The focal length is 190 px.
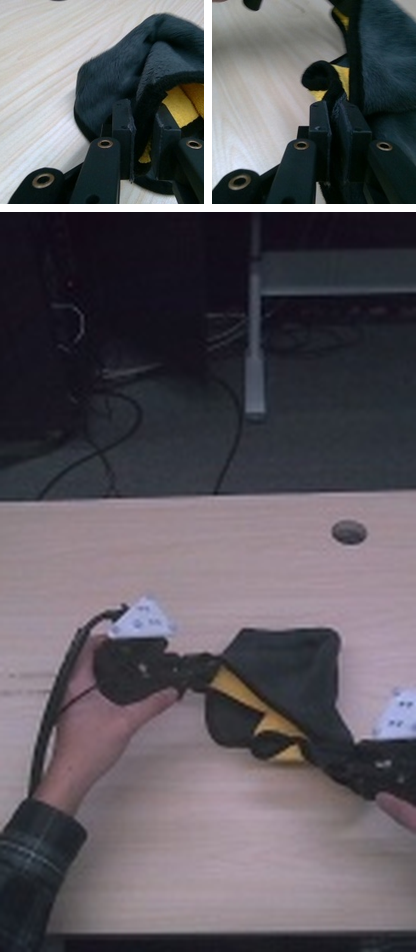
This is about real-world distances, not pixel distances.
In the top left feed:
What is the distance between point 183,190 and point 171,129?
0.022m

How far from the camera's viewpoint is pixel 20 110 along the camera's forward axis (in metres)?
0.195

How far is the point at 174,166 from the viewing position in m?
0.072

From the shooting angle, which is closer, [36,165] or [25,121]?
[36,165]

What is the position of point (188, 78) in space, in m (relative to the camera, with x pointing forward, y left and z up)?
(0.084, -0.041, 0.011)

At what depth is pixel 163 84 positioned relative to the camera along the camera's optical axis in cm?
8.5

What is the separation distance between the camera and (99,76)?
6.36 inches

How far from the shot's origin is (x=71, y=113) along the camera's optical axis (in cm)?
19.3

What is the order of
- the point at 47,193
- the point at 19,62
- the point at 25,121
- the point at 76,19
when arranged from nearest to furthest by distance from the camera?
the point at 47,193
the point at 25,121
the point at 19,62
the point at 76,19

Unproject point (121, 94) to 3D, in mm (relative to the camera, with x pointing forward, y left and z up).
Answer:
(148, -16, 6)

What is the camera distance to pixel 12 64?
9.32 inches

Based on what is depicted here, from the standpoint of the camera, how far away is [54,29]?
286 mm

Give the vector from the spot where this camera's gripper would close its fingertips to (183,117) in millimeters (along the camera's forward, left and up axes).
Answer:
(20, -39, -4)

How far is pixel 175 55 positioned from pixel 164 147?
6.2 cm

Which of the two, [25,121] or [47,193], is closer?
[47,193]

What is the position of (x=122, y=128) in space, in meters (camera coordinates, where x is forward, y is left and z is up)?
(0.077, -0.009, -0.011)

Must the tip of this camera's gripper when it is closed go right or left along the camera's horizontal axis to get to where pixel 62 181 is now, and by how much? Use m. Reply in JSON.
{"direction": "left", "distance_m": 0.034}

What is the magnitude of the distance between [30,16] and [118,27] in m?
0.141

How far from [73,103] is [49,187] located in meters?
0.149

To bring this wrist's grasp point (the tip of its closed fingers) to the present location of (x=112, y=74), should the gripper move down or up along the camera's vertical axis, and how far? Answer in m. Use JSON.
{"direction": "up", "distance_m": 0.030}

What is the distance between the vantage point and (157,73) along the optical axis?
3.54 inches

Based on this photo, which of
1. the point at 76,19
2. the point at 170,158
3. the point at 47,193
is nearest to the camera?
the point at 47,193

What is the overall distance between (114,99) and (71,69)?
100 millimetres

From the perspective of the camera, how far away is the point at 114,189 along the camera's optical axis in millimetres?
49

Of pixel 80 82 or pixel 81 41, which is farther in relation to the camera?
pixel 81 41

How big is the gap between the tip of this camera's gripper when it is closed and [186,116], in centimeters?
4.7

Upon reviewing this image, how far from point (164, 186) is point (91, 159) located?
4.09 inches
